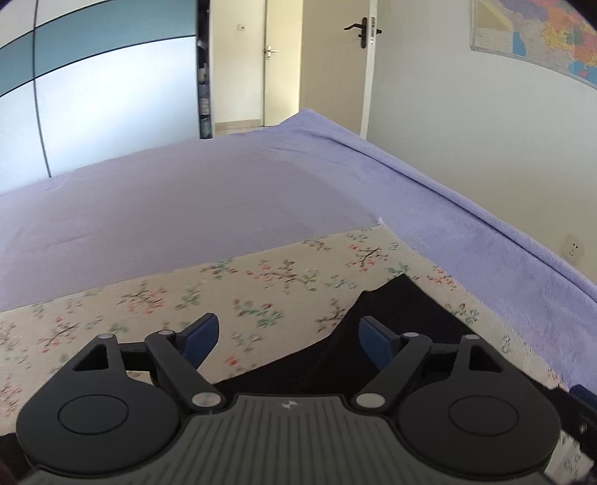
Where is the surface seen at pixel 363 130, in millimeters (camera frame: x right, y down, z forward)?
(380, -650, 1289)

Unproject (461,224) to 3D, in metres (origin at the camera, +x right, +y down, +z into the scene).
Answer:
(0.244, -0.045, 0.338)

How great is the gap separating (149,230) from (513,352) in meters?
0.439

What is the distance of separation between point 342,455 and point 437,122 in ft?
4.288

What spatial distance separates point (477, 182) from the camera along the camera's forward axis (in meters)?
0.939

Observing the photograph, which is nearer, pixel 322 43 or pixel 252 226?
pixel 252 226

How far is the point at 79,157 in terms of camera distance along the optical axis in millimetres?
1014

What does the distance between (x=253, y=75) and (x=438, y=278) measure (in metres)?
2.715

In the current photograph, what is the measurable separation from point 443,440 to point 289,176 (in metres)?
0.455

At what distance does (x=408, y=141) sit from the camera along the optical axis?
3.787ft

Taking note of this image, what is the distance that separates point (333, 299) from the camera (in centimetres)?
25.3

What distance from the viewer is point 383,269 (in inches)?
11.38

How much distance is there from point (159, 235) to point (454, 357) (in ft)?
1.092

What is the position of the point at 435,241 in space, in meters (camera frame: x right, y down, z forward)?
(0.187, -0.020, 0.322)

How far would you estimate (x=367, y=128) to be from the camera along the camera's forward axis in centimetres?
131.0

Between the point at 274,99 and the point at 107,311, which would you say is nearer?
the point at 107,311

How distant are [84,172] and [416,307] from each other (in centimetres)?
74.9

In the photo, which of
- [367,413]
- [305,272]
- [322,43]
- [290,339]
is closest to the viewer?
[367,413]

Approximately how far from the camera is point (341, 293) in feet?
0.854

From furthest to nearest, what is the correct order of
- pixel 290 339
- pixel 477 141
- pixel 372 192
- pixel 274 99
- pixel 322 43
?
pixel 274 99 → pixel 322 43 → pixel 477 141 → pixel 372 192 → pixel 290 339

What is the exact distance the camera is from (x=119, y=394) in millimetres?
55

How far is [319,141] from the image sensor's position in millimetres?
625

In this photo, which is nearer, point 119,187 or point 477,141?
point 119,187
